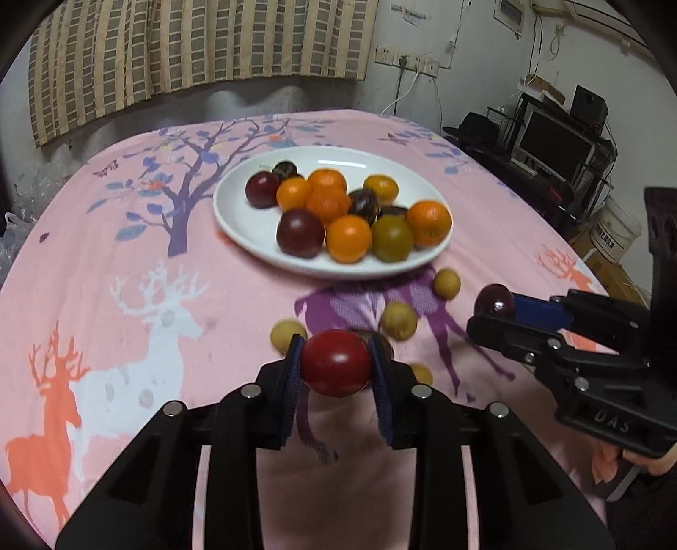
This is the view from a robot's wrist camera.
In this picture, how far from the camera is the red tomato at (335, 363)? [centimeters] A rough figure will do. Around 10 centimeters.
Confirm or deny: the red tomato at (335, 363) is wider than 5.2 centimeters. No.
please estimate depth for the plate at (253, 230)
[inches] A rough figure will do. Around 10 inches.
